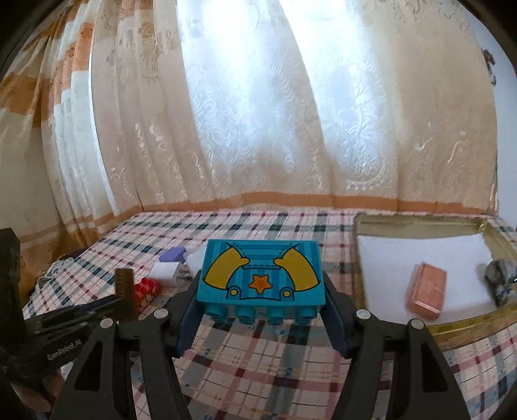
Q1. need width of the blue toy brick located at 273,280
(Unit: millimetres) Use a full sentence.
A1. In reality, the blue toy brick located at 273,280 is 41 mm wide.

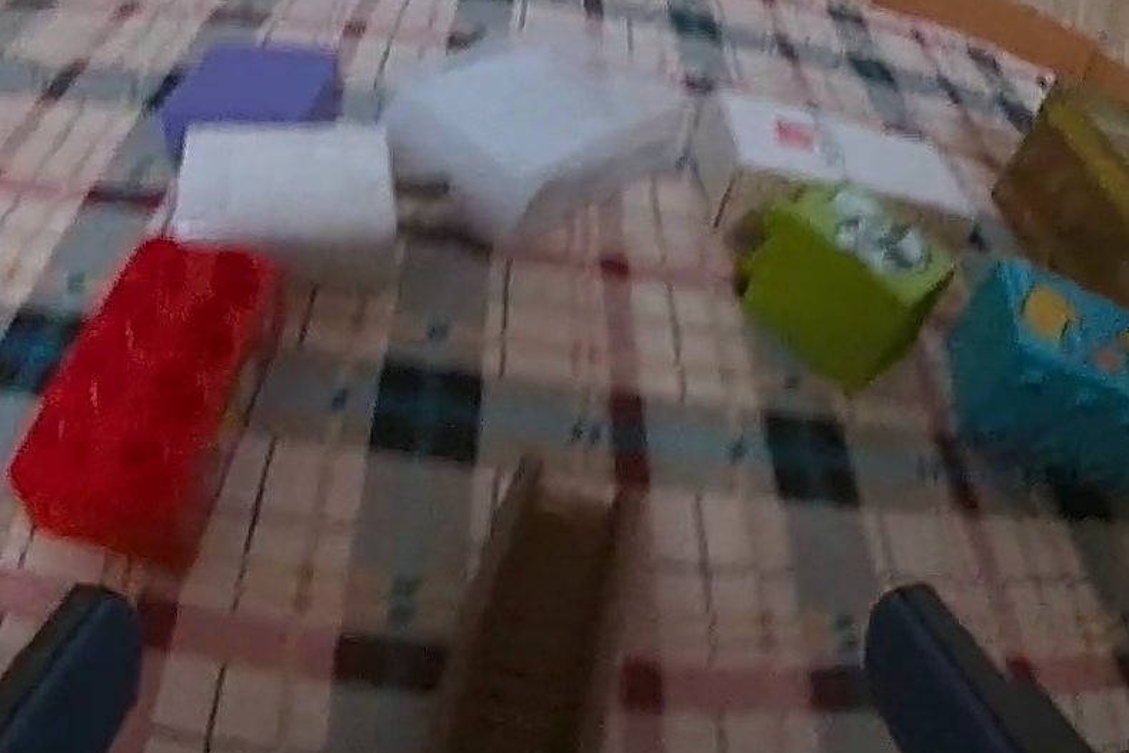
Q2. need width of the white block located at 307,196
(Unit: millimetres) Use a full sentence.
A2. In reality, the white block located at 307,196 is 48 mm wide.

